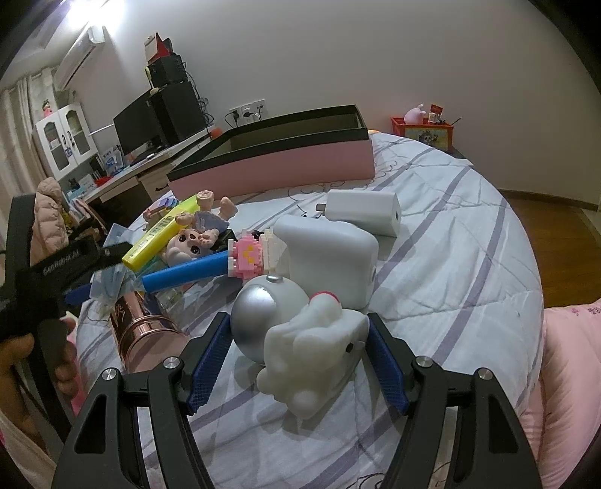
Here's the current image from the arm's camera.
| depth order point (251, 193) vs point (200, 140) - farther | point (200, 140) |
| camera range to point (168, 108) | 92.9 cm |
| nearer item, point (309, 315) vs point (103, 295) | point (309, 315) |
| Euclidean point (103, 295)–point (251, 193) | 20.5 cm |
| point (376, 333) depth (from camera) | 9.0 cm |
